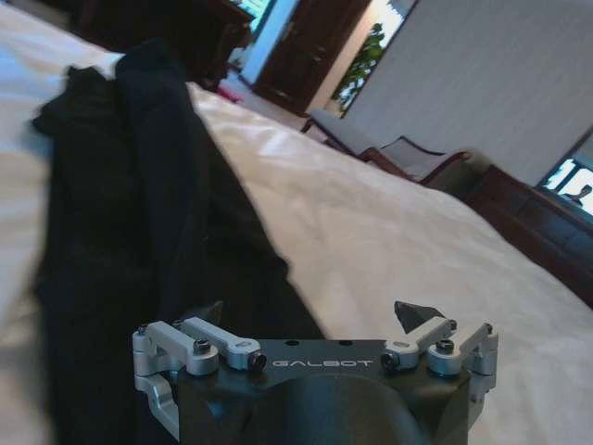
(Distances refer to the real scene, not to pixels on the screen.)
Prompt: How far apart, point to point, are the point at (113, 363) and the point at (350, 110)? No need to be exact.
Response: ~4.7 m

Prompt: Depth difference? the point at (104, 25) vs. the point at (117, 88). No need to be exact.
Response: Close to 2.3 m.

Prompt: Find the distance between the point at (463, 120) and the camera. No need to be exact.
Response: Approximately 3.5 m.

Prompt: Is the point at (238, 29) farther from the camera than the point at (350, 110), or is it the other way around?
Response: The point at (350, 110), it's more distant.

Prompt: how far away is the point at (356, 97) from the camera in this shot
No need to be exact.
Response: Roughly 4.5 m from the viewpoint.

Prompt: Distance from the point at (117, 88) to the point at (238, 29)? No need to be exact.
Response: I'd say 3.2 m.

